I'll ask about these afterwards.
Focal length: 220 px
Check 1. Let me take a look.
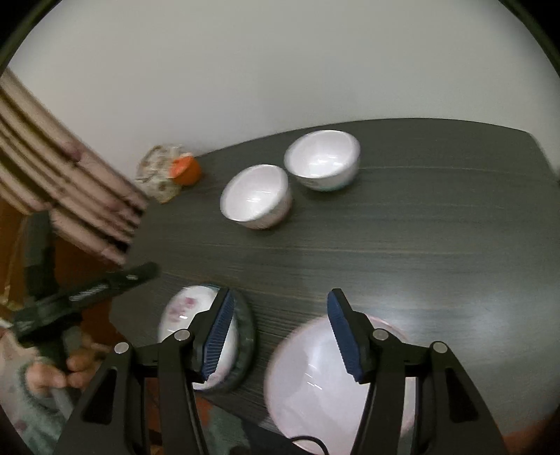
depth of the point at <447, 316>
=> 195 millimeters
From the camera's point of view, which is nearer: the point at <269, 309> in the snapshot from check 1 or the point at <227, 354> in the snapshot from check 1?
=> The point at <227, 354> in the snapshot from check 1
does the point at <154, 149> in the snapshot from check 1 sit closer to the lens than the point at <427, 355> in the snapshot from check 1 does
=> No
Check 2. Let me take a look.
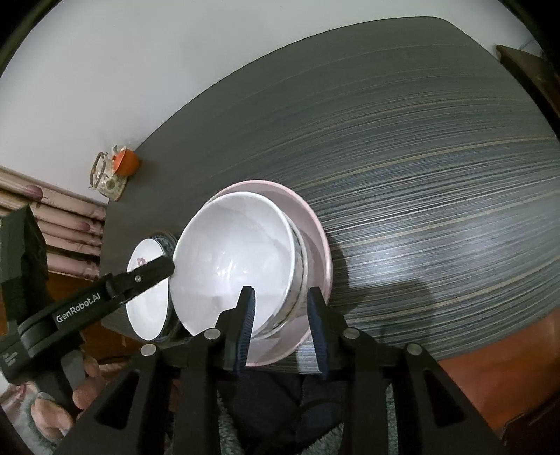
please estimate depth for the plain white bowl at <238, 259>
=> 182 millimeters
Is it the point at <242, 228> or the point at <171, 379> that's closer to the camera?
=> The point at <171, 379>
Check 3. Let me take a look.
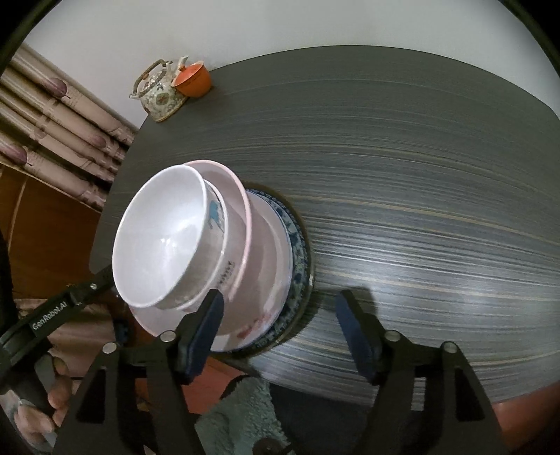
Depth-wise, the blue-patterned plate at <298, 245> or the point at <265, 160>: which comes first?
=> The blue-patterned plate at <298, 245>
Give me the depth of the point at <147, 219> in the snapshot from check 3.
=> 171 millimeters
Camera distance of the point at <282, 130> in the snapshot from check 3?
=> 283 millimeters
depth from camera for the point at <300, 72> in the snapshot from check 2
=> 295 millimeters
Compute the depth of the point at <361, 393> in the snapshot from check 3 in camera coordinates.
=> 165 millimeters
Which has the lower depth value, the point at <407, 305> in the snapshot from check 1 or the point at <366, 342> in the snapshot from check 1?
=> The point at <366, 342> in the snapshot from check 1
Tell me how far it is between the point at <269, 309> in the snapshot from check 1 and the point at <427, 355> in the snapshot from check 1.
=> 265 millimeters
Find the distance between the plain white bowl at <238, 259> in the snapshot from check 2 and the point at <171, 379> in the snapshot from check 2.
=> 126 millimeters
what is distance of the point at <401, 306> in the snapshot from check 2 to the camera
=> 173 millimeters
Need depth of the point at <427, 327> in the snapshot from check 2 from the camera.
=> 155 millimeters
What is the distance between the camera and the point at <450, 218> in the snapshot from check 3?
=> 179 millimeters
